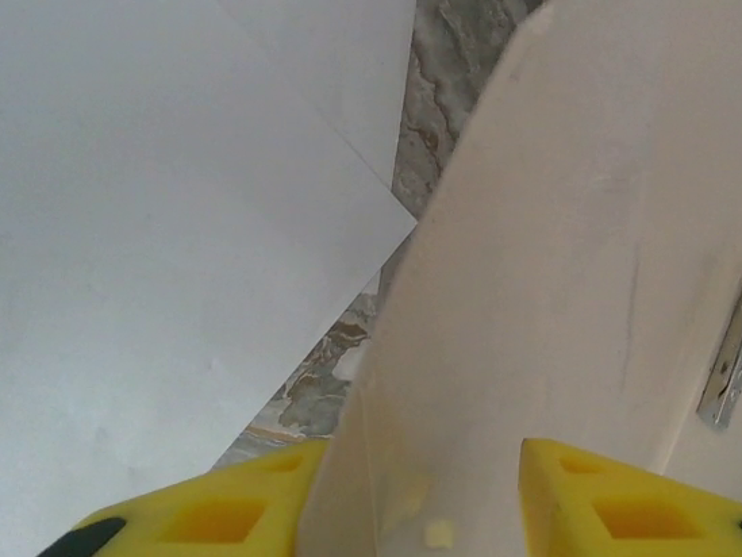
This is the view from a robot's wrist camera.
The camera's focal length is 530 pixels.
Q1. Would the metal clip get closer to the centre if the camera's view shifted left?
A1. No

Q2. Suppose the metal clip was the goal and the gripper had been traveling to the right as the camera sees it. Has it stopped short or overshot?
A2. Stopped short

